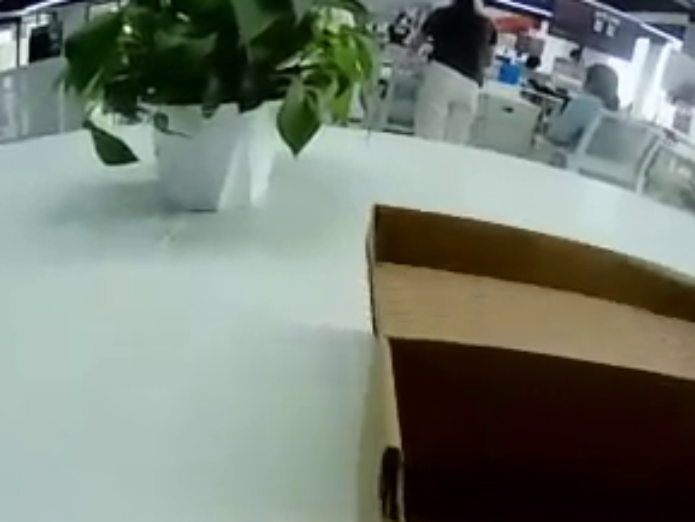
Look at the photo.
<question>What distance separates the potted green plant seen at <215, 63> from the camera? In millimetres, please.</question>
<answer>446</answer>
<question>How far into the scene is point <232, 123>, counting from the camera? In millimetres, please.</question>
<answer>514</answer>
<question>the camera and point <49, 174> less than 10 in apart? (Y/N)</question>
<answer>N.</answer>
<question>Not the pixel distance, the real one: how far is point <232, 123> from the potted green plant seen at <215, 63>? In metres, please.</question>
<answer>0.081</answer>
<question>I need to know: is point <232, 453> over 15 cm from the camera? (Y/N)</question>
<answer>Y.</answer>
